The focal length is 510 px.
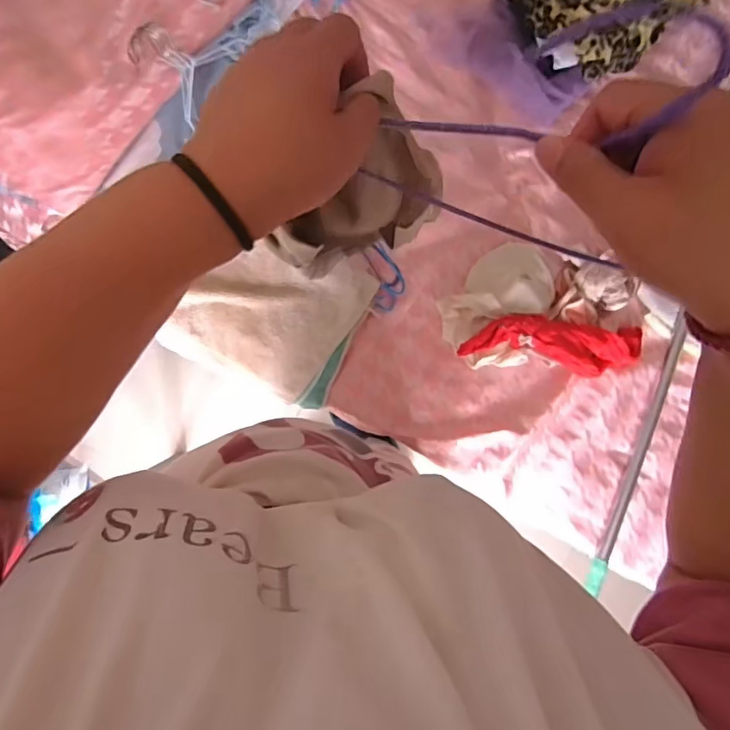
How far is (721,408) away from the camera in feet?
0.807

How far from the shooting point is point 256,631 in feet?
0.646

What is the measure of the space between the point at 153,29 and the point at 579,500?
0.996m

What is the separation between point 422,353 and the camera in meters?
0.870

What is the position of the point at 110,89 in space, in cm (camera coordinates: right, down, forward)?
(-36.8, -39.7, 72.0)

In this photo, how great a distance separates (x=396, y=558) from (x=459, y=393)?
2.125ft

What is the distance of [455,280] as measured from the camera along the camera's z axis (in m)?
0.878

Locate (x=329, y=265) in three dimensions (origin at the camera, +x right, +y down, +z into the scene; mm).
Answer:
(-41, -112, 571)

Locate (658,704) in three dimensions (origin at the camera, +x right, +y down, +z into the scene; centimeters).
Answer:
(11.7, 13.6, 20.6)

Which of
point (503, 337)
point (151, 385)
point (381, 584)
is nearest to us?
point (381, 584)

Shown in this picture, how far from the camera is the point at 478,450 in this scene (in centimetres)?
86.6

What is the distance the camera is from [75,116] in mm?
730

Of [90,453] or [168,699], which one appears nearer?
[168,699]

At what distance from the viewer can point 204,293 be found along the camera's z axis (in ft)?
2.763

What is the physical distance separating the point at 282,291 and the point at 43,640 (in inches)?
28.46

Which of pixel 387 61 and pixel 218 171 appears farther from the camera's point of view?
pixel 387 61

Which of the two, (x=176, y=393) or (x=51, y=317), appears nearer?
(x=51, y=317)

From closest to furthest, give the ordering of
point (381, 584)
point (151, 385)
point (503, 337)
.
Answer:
point (381, 584) < point (503, 337) < point (151, 385)

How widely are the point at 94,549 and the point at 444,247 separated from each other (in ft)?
2.543

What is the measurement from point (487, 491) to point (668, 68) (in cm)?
78.2

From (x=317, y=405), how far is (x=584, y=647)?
69.6 cm

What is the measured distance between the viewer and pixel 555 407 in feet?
2.869

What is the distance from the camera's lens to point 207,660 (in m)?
0.181
